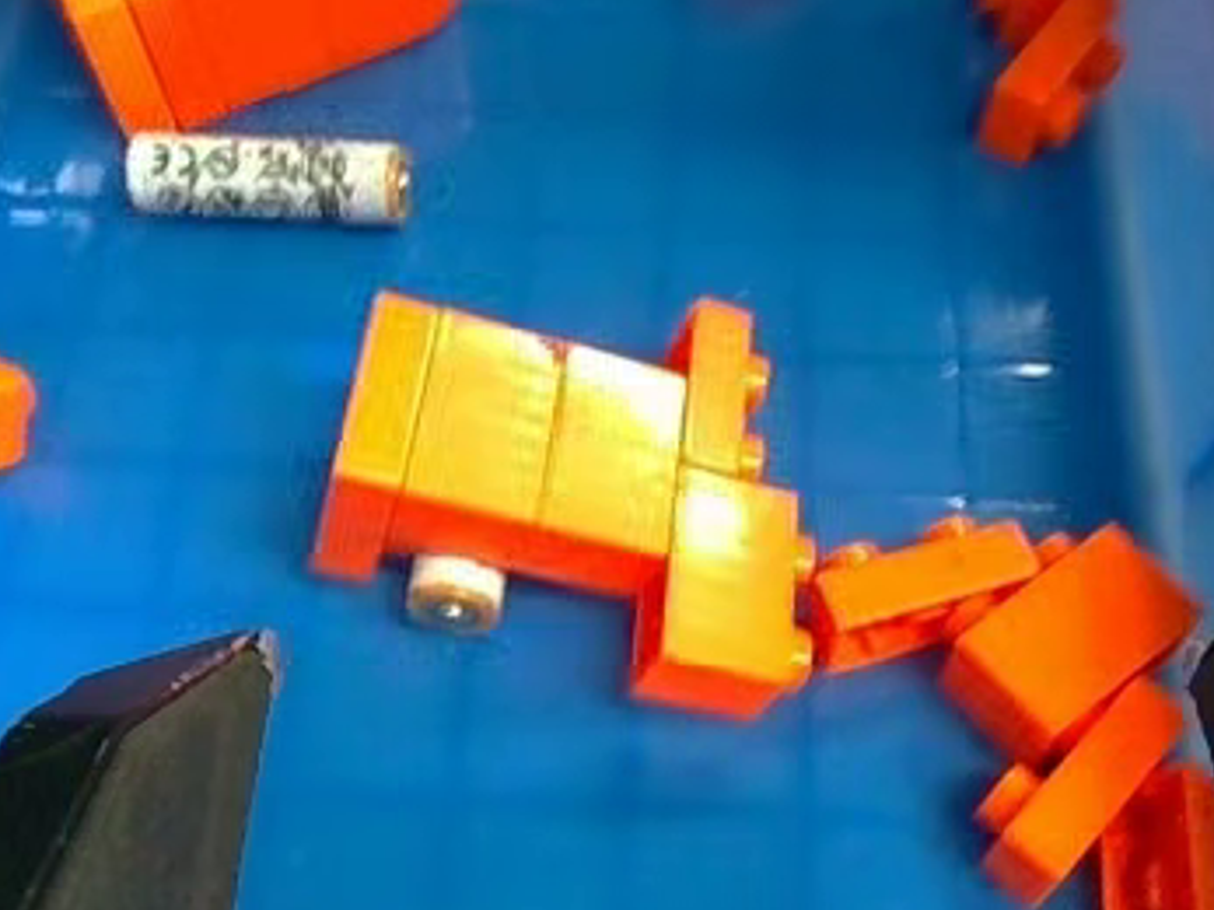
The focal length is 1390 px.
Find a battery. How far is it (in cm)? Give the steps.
Position in the image: (323, 180)
Edges: (126, 173), (406, 182)
Size in pixels = sqrt((406 - 126)^2 + (182 - 173)^2) = 280 px
Physical size: about 4.6 cm
Depth = focal length * physical size / size in pixels = 1390 * 4.6 / 280 = 22.8 cm
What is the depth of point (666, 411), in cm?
19.2
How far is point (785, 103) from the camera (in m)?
0.24
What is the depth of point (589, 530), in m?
0.18
